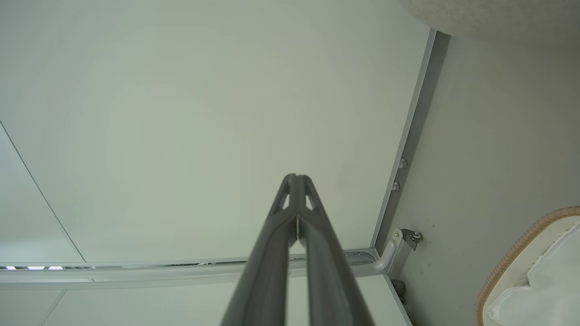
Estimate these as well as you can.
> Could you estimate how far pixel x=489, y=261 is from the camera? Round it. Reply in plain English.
Pixel x=489, y=261 has a depth from the camera of 49 cm.
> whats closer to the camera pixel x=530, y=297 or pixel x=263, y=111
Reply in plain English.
Of pixel x=530, y=297 and pixel x=263, y=111, the lower depth value goes to pixel x=530, y=297.
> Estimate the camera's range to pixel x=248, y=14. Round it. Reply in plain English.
Along the camera's viewing axis, pixel x=248, y=14 is 51 cm out.
